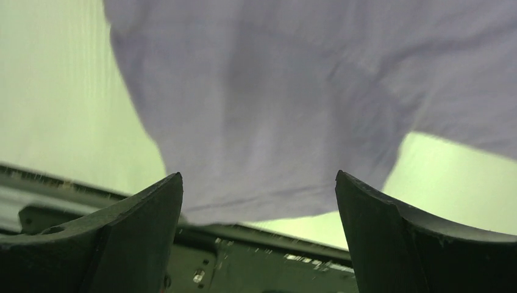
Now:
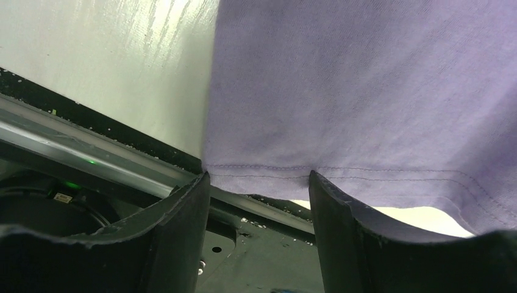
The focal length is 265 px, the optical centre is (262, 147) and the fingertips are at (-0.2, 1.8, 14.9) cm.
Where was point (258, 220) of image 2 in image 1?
[238, 242]
